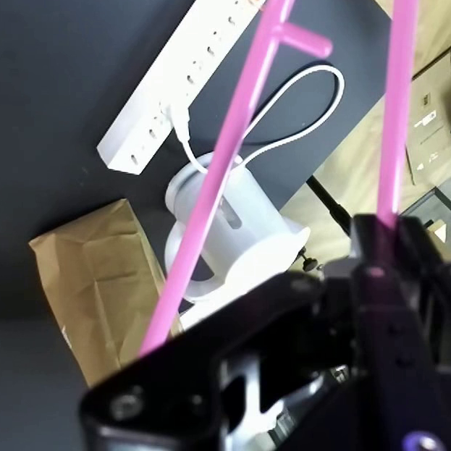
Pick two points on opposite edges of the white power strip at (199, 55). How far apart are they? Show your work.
True size ≈ 6.2 cm
Opposite edges: (171, 36), (216, 67)
Size in pixels = √((216 - 171)² + (67 - 36)²) = 55 px
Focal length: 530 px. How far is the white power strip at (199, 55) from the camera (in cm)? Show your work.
Distance = focal length · true size / size in pixels = 530 · 6.2 / 55 = 59.7 cm
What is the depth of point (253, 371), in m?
0.10
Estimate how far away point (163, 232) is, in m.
0.86
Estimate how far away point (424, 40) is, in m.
2.25
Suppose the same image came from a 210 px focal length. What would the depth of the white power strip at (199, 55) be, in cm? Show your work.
Distance = focal length · true size / size in pixels = 210 · 6.2 / 55 = 23.7 cm
